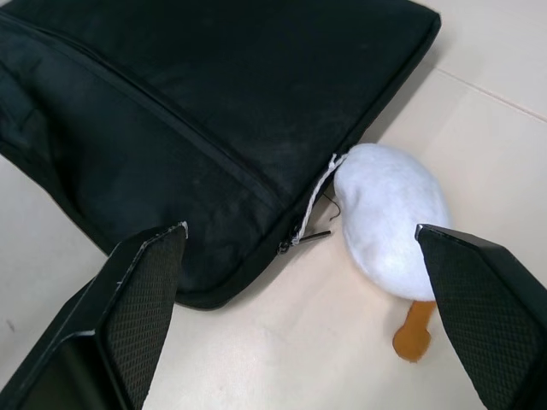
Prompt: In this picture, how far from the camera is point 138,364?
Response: 67 millimetres

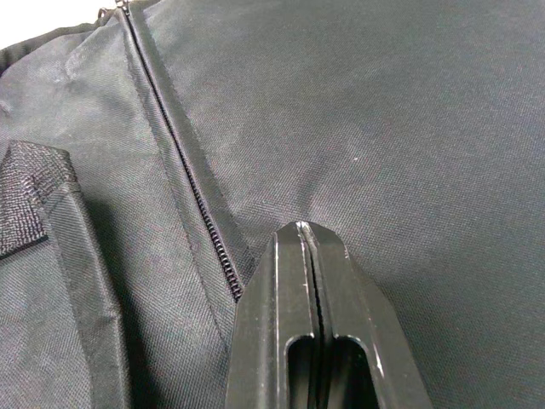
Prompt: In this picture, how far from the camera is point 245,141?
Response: 124 millimetres

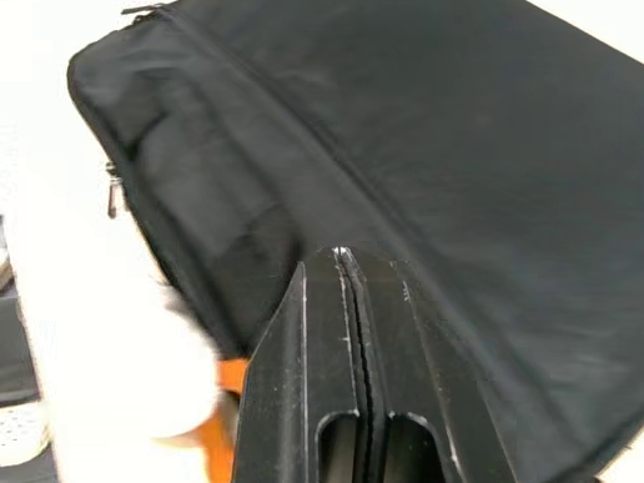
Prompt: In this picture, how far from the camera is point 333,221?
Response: 254 millimetres

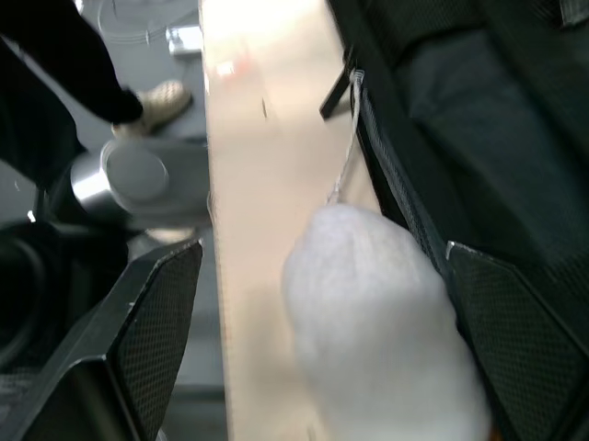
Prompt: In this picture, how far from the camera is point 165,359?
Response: 73 millimetres

